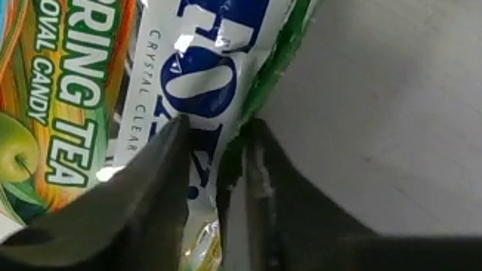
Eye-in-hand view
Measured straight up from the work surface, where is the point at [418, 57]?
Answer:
It's 0.000 metres up.
